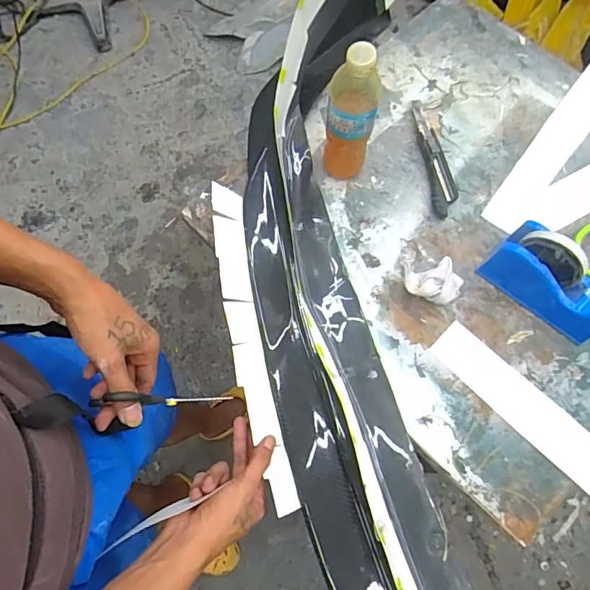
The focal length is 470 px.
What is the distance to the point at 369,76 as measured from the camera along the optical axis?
0.530m

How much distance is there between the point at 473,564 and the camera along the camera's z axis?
3.887ft

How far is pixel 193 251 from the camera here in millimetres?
1491

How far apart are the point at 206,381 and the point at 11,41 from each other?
156.9 cm

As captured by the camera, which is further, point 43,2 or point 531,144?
point 43,2

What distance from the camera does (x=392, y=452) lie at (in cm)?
53.8

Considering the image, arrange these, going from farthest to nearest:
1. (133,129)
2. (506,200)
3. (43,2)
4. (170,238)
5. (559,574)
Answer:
(43,2) > (133,129) > (170,238) > (559,574) > (506,200)

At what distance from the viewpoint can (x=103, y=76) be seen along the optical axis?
1757 millimetres

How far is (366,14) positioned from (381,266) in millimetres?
425

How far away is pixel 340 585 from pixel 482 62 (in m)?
0.794

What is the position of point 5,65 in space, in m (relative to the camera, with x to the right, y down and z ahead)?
(-1.101, -0.870, 1.782)

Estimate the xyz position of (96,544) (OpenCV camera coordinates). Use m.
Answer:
(-0.196, 0.246, 0.462)

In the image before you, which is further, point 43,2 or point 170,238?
point 43,2

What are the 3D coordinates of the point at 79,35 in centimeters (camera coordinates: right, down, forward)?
(-83.7, -100.8, 182.4)

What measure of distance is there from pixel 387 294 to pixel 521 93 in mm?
417

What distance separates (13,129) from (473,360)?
173.6cm

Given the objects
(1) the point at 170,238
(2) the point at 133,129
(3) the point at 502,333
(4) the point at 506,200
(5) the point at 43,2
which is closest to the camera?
(3) the point at 502,333

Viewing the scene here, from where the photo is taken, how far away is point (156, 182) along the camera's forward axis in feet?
5.252

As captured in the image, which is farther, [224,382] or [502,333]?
[224,382]

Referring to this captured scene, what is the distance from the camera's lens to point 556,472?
1.839ft

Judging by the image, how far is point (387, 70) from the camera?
773 mm

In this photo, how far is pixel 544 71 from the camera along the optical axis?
76.9 cm

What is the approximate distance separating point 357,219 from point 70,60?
1668 millimetres
